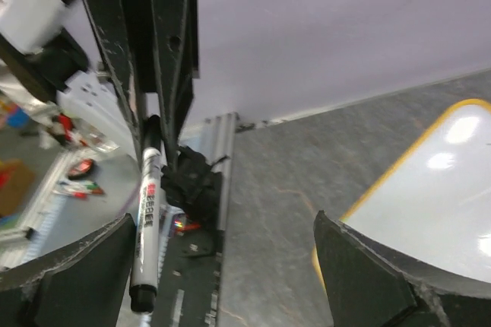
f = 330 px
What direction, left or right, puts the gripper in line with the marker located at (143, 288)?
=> My answer: left.
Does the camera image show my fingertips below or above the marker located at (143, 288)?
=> In the camera image, the fingertips are above the marker located at (143, 288).
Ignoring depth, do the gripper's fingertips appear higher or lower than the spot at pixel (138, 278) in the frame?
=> In the frame, the gripper's fingertips appear higher than the spot at pixel (138, 278).
